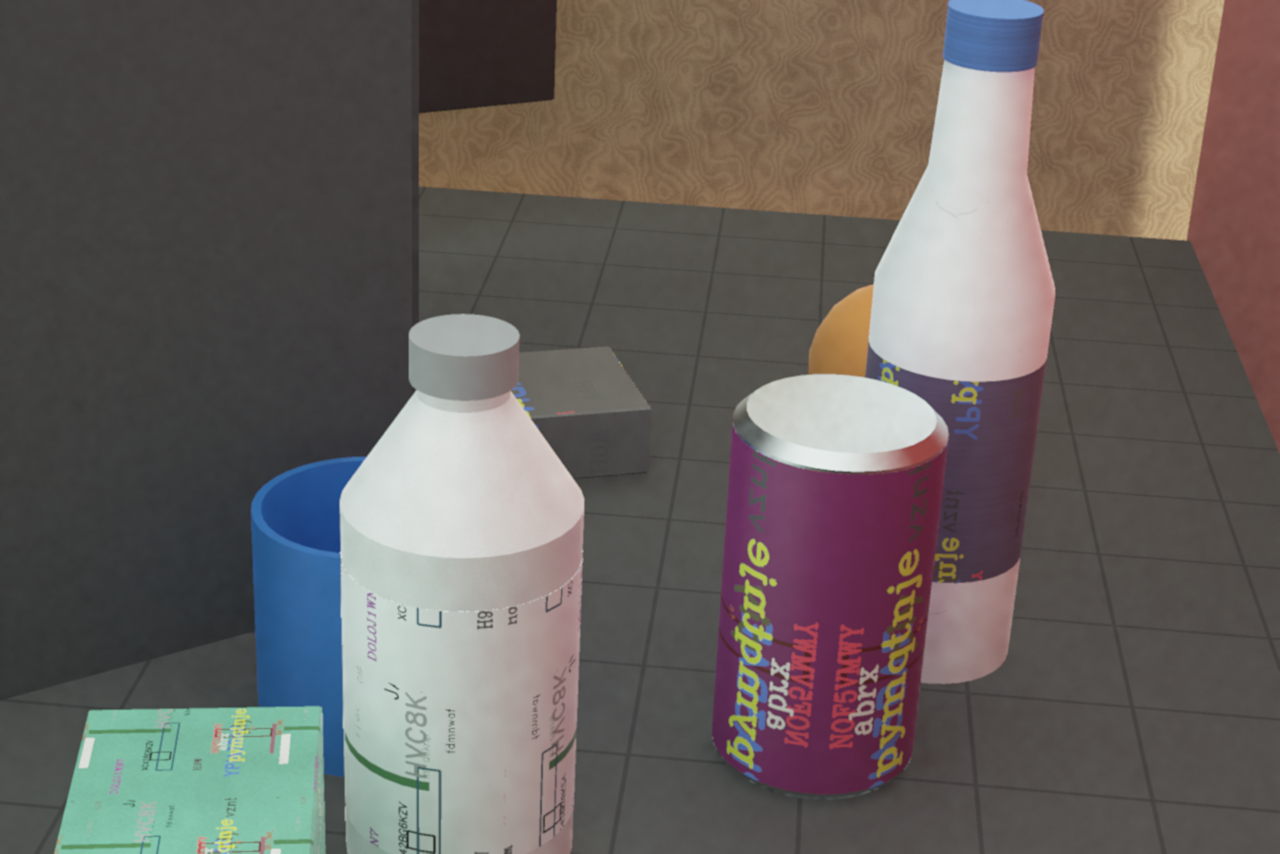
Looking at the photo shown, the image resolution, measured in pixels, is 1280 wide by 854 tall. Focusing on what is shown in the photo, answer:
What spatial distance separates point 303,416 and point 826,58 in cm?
55.4

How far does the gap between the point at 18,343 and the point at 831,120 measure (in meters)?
0.645

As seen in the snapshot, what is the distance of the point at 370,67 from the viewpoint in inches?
27.60

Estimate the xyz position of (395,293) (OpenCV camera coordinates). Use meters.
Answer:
(-0.084, -0.046, 0.739)

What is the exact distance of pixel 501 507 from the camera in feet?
1.897

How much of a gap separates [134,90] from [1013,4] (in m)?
0.277

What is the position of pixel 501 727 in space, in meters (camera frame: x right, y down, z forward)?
(-0.039, 0.084, 0.599)

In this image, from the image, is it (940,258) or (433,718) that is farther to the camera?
(940,258)

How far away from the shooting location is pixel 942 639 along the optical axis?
73.9 centimetres

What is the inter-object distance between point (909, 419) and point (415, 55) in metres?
0.207

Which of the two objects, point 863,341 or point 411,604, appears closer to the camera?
point 411,604

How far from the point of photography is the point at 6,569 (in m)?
0.695

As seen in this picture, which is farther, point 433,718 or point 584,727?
point 584,727

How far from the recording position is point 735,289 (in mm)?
1086

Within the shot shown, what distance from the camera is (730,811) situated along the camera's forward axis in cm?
67.2

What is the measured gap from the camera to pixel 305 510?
0.706 meters

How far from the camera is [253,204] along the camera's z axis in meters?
0.696
